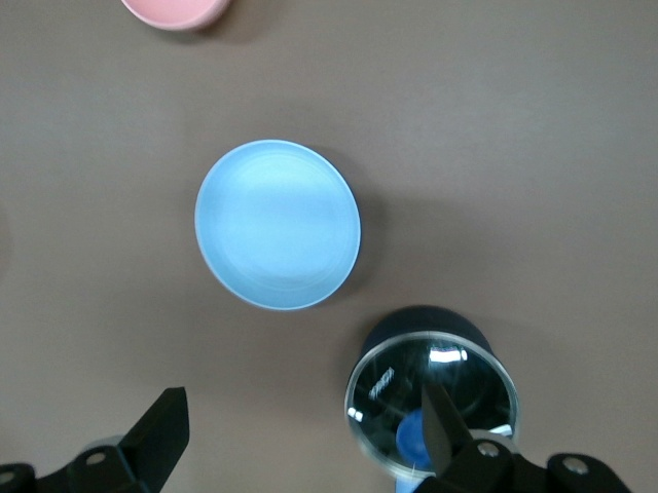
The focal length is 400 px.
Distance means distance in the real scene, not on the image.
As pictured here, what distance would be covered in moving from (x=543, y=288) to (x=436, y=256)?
12.1cm

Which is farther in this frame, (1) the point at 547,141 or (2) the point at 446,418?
(1) the point at 547,141

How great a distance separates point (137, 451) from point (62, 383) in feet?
2.03

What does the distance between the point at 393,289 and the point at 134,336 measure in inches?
14.48

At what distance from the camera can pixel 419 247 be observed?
17.95 inches

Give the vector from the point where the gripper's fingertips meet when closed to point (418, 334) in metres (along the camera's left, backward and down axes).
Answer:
(-0.096, -0.223, 0.024)

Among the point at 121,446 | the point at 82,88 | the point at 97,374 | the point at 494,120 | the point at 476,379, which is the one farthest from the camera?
the point at 97,374

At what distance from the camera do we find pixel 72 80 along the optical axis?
49.6 centimetres

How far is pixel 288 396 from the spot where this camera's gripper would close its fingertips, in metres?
0.39

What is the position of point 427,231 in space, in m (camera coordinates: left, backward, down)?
(-0.108, -0.451, -0.019)

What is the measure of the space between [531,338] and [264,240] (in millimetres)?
331

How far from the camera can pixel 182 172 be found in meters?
0.49

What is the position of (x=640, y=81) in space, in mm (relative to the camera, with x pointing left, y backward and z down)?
(-298, -382, -161)

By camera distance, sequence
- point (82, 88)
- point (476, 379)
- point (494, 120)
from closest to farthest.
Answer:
point (476, 379), point (494, 120), point (82, 88)

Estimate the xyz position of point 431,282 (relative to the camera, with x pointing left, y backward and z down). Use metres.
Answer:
(-0.116, -0.462, 0.040)

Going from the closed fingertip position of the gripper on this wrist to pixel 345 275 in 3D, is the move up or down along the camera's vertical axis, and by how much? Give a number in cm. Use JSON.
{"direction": "up", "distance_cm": 2.8}

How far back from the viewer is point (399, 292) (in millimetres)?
471

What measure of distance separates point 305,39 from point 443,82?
157mm

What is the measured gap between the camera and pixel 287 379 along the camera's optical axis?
52.4cm

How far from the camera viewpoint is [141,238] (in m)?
0.52

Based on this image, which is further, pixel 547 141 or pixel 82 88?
pixel 82 88

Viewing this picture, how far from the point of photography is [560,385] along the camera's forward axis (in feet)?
1.50

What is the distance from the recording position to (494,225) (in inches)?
17.12

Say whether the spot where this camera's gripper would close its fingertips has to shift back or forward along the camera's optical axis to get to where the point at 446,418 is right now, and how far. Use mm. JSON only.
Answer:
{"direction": "back", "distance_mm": 43}

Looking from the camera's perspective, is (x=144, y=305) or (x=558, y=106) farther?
(x=144, y=305)

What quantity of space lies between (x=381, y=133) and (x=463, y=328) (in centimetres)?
23.0

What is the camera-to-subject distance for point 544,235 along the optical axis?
0.43m
